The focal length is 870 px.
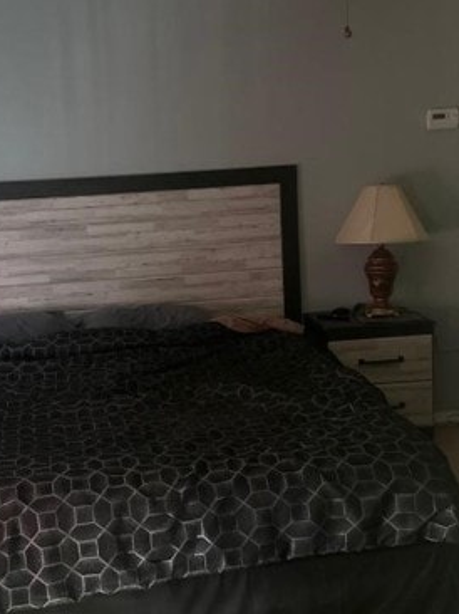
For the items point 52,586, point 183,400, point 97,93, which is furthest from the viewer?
point 97,93

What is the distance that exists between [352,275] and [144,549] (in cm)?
246

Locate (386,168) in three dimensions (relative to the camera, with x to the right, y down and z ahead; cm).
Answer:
(77, -68, 437)

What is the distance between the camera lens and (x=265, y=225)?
4297 mm

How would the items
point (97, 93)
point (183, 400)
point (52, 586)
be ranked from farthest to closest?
point (97, 93)
point (183, 400)
point (52, 586)

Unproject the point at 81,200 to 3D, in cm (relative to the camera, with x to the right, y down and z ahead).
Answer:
(-71, -51, 413)

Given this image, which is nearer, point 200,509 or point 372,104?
point 200,509

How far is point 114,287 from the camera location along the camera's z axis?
4198 mm

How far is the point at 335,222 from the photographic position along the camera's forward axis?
172 inches

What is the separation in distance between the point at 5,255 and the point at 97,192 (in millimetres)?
539

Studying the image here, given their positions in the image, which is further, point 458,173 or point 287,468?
point 458,173

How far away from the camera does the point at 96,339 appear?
3655 millimetres

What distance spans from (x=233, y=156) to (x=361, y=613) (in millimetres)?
2431

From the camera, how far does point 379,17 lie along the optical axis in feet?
13.9

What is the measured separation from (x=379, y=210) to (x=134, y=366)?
1.42 metres

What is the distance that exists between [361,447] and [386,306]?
1.83 meters

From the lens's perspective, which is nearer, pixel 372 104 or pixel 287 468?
pixel 287 468

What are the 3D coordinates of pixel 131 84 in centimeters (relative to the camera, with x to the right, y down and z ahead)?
(-47, -106, 413)

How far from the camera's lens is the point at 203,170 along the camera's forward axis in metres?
4.23

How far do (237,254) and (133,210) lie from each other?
551mm

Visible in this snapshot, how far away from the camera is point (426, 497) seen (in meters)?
2.41

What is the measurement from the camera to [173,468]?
2.38 meters

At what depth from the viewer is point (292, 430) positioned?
8.66 ft
